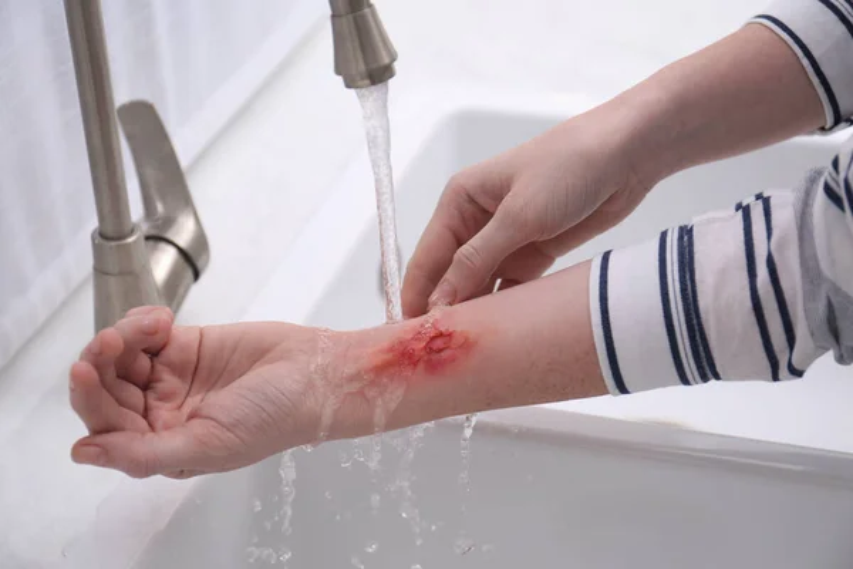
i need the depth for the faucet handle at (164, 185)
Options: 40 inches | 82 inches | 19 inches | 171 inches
40 inches
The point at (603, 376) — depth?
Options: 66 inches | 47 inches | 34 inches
34 inches
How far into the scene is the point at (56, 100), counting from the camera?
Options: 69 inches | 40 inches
40 inches
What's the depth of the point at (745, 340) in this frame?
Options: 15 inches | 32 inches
32 inches
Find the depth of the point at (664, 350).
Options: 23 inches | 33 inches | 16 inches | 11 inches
33 inches
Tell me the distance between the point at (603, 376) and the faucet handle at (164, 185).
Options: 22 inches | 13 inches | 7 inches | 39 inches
13 inches
